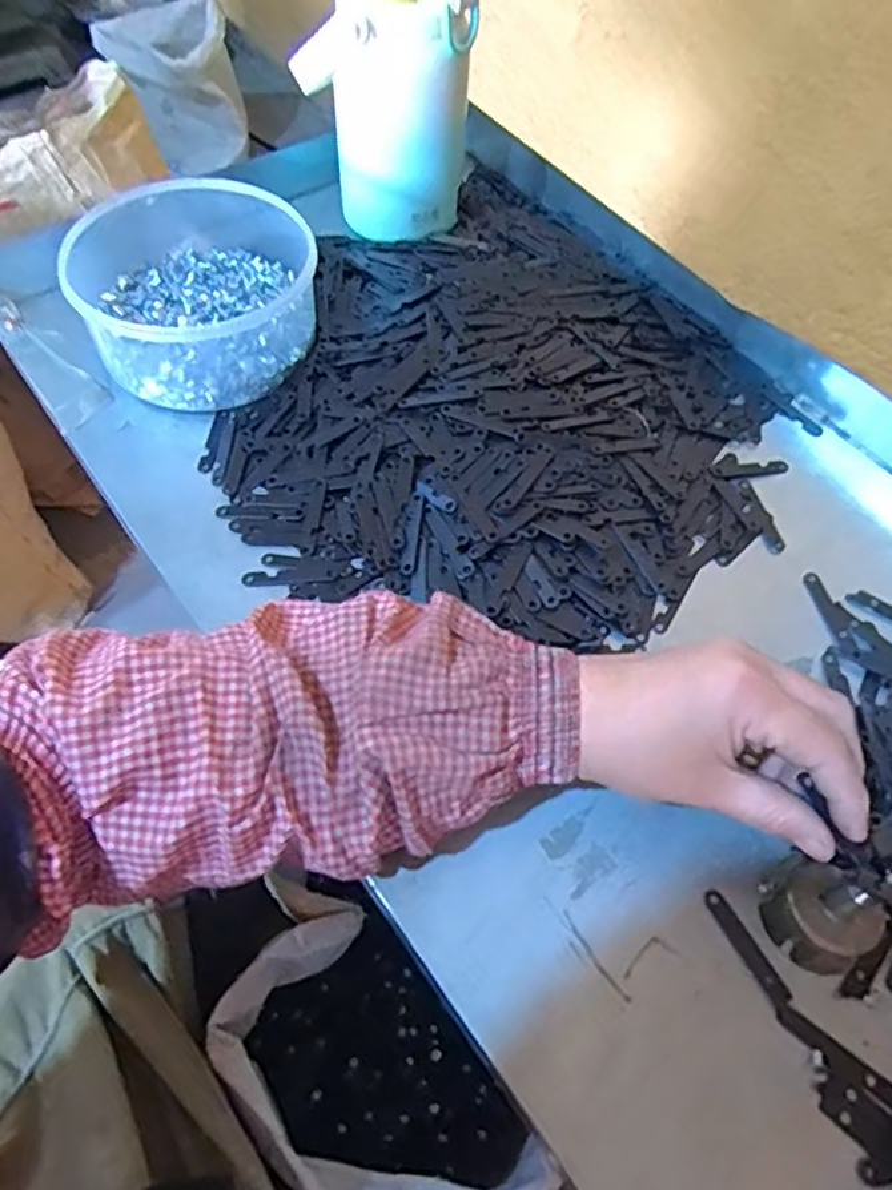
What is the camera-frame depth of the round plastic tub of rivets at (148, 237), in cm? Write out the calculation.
Edges: (56, 268), (316, 268)
True size parallel to the image plane ≈ 16.9 cm
Apparent size = 316 - 56 = 260 px
Focal length ≈ 780 px
Depth = focal length * true size / apparent size = 780 * 16.9 / 260 = 50.7 cm
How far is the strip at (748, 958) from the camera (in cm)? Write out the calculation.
Edges: (708, 890), (787, 1008)
True size parallel to the image plane ≈ 6.1 cm
Apparent size = sqrt((787 - 708)^2 + (1008 - 890)^2) = 142 px
Depth = focal length * true size / apparent size = 780 * 6.1 / 142 = 33.5 cm
